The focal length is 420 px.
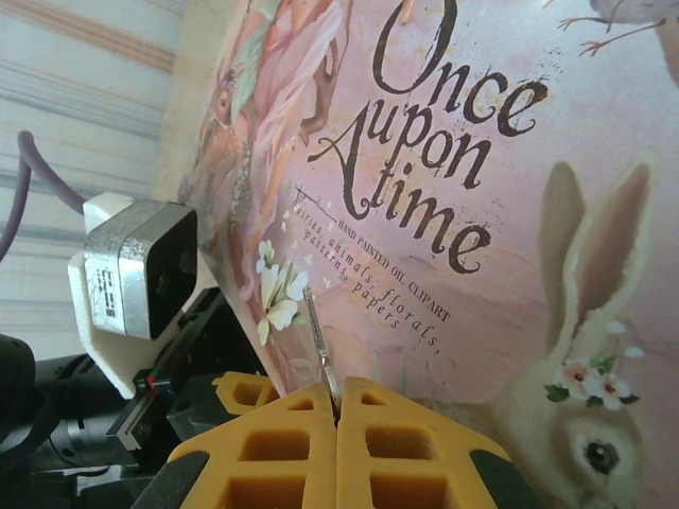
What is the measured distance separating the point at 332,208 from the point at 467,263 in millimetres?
49

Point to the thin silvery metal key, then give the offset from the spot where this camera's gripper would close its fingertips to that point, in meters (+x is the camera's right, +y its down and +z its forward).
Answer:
(319, 344), offset (-0.007, -0.011, 0.021)

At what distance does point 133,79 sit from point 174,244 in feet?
1.957

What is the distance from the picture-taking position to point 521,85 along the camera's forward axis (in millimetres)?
76

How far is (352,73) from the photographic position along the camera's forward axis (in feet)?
0.388

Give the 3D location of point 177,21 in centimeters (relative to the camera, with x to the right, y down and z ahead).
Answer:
(-25.3, -35.7, 63.3)

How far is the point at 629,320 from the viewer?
59 mm

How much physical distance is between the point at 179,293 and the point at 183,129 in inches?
16.74

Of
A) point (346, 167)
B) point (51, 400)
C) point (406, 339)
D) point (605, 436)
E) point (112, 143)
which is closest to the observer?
point (605, 436)

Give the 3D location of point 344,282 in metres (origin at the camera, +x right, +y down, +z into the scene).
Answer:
(0.001, 0.008, 0.111)

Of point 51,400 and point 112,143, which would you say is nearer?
point 51,400

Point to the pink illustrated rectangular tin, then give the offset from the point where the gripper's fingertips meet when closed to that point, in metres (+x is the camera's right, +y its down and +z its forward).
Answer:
(456, 159), offset (0.023, -0.055, -0.007)

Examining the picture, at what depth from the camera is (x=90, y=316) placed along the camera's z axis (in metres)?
0.144

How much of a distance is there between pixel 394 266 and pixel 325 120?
2.19 inches

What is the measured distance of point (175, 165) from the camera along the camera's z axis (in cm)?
52.9

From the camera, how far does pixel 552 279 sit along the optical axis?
6.8 cm

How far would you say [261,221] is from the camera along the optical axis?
151 millimetres

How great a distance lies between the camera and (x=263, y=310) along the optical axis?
144 millimetres

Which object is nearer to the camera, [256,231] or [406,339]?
[406,339]
